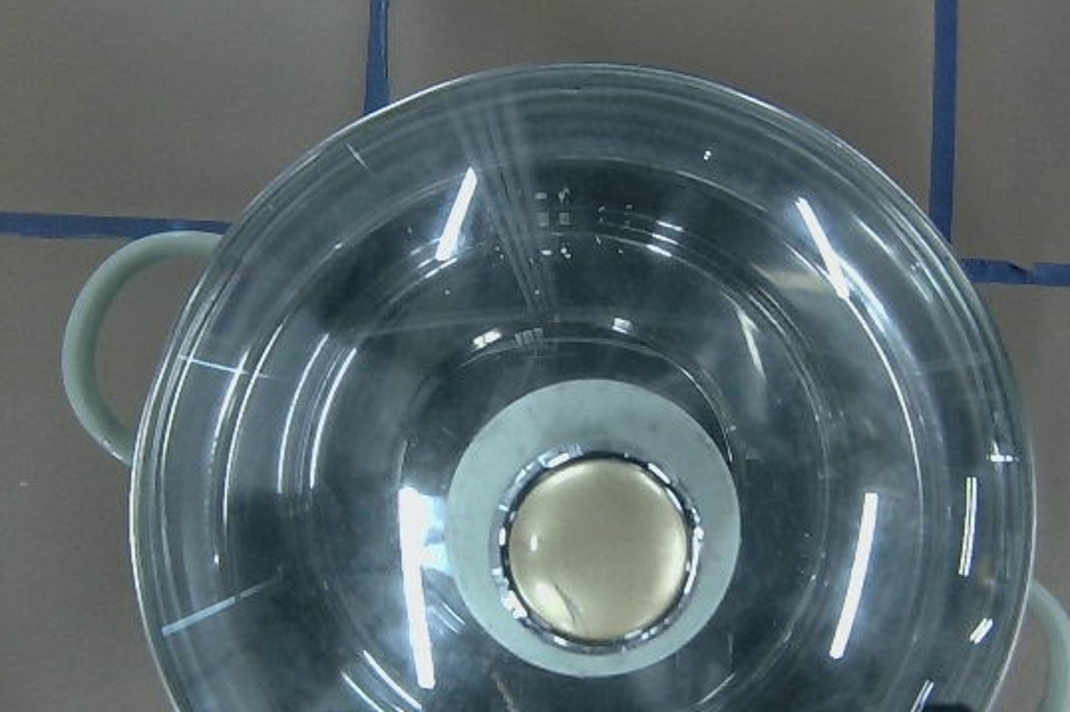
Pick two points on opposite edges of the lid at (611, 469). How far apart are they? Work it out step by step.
Real size ≈ 23.8 cm
Endpoints: (136, 469), (1029, 469)
Apparent size = 1029 − 136 = 893 px
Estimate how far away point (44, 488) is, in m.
0.379
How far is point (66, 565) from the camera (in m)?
0.379
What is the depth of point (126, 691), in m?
0.378
